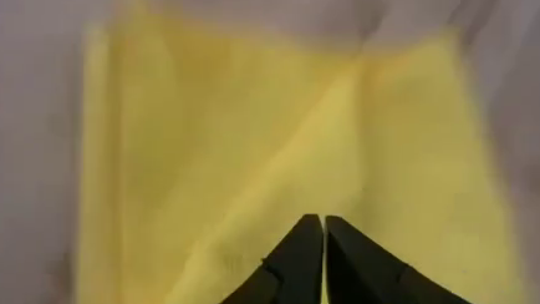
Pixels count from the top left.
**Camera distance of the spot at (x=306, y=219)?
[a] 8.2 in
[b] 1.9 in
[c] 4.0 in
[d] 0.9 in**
c

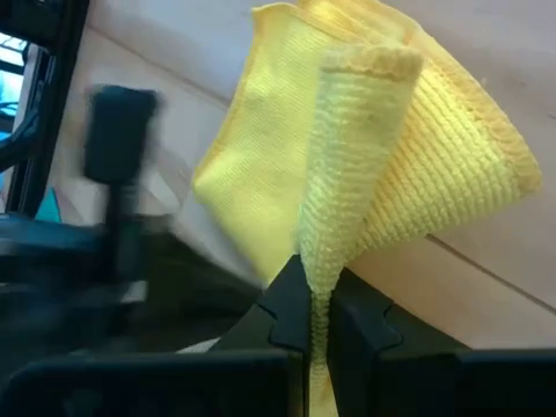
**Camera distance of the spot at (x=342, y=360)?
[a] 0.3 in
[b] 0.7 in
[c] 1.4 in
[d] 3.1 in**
d

